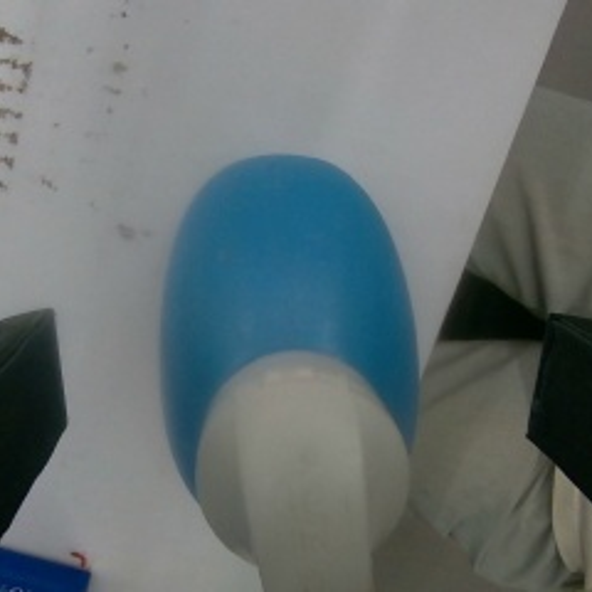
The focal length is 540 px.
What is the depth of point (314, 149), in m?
0.249
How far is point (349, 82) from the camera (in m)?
0.243
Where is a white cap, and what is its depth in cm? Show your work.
Location: (302, 450)
Edges: (198, 472), (408, 472)
Apparent size = 408 − 198 = 210 px
True size ≈ 3.1 cm
Depth = focal length × true size / apparent size = 540 × 3.1 / 210 = 8.0 cm
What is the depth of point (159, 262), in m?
0.263
